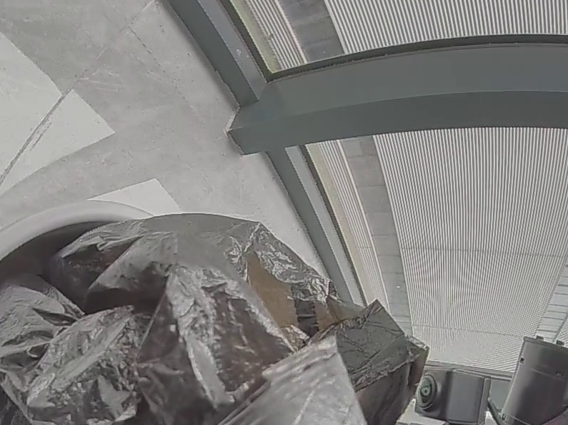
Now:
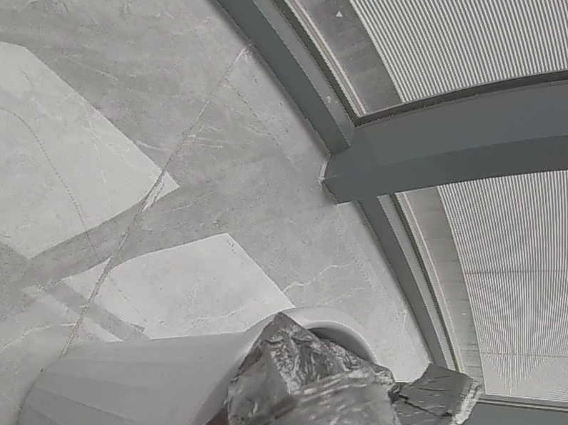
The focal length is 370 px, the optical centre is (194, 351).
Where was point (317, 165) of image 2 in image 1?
[224, 115]
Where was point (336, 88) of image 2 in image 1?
[249, 42]
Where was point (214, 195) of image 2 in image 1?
[105, 136]
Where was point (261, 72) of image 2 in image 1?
[169, 22]
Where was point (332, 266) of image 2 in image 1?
[234, 214]
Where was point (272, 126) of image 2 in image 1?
[176, 75]
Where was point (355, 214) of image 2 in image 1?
[263, 167]
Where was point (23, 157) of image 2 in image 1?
out of view
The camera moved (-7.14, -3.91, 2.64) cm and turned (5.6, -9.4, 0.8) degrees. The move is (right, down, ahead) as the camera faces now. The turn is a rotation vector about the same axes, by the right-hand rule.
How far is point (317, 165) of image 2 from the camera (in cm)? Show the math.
Match in image 1: (224, 115)
Lens distortion: too large to triangulate
Depth ≈ 61.7 cm
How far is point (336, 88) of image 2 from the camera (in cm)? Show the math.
Match in image 1: (249, 42)
Lens distortion: too large to triangulate
Depth ≈ 57.3 cm
